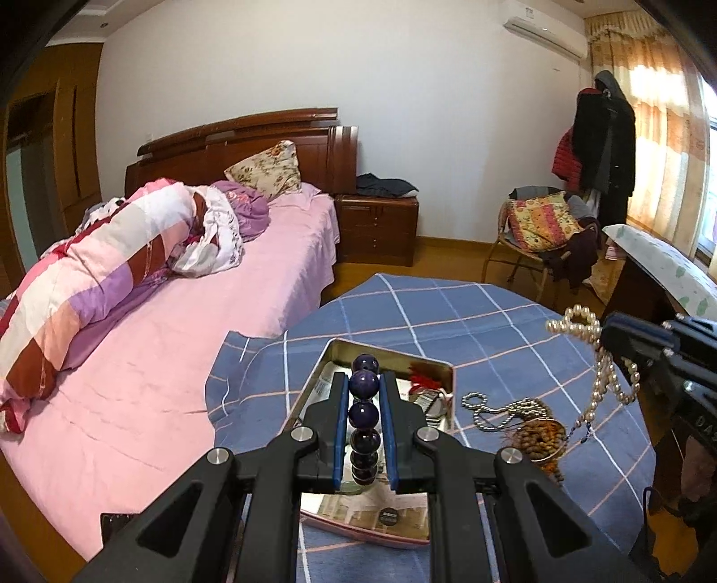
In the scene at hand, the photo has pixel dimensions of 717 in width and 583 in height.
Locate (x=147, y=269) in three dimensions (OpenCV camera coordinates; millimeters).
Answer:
(-673, -126, 669)

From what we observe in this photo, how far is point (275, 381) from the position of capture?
0.314 m

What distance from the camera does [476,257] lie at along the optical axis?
2.090 m

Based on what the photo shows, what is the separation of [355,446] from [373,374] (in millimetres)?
35

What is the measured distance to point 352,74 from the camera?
1.432 metres

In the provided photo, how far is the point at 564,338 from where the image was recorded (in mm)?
393

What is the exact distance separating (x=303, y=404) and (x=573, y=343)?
1.484 feet

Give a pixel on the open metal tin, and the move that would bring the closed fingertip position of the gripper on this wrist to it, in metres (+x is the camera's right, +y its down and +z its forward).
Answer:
(442, 369), offset (0.094, 0.034, 0.175)

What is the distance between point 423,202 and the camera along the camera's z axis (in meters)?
2.023

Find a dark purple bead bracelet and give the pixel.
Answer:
(364, 415)

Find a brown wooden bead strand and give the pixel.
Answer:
(538, 442)

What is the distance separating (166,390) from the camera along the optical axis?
0.443m

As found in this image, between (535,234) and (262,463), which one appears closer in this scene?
(262,463)

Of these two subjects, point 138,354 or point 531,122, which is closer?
point 138,354

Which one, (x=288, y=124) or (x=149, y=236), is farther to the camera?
(x=288, y=124)

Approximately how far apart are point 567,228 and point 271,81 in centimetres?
218.6

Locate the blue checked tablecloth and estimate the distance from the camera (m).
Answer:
[493, 323], 0.428 m

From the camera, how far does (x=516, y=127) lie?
1578mm

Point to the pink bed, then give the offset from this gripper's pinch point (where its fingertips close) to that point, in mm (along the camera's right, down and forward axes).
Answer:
(179,359), offset (-407, 76, 386)

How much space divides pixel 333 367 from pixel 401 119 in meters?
1.969

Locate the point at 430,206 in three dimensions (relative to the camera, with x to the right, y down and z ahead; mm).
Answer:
(550, -823, 2037)

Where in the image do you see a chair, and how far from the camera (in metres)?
(502, 222), 1.420 metres

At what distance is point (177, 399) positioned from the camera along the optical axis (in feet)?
1.422
